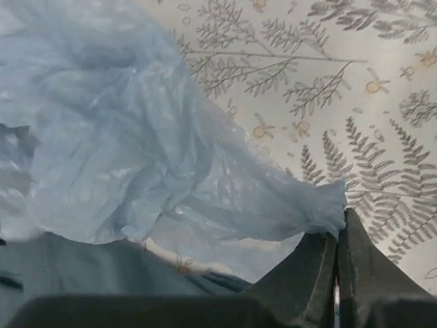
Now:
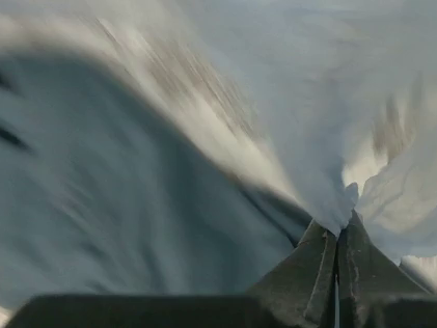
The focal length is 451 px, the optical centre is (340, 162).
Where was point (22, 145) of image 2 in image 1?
[17, 286]
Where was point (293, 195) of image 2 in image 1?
[234, 272]
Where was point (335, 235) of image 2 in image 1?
on the gripper
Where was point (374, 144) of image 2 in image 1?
hidden
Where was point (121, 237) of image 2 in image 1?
out of view
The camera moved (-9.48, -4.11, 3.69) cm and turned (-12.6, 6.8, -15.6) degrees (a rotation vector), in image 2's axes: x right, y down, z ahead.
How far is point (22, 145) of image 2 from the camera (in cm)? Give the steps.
Same point in image 1: (17, 286)
Lens distortion: too large to triangulate
Estimated depth ≈ 27.2 cm
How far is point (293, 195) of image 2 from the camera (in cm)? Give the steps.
Same point in image 1: (234, 272)
Lens distortion: small
With the camera's turn undone = (234, 272) rotated by (12.6, -6.8, 15.6) degrees = (166, 134)
Disparity in x = 166 − 293 = -127 px
Pixels from centre = 166 − 340 = -174 px
Depth = (focal length × move right − pixels from centre × move ahead) / disparity = (451 × (-9.48) − (-174) × 3.69) / (-127) = (-4275.48 − (-642.06)) / (-127) = -3633.42 / (-127) = 28.6 cm
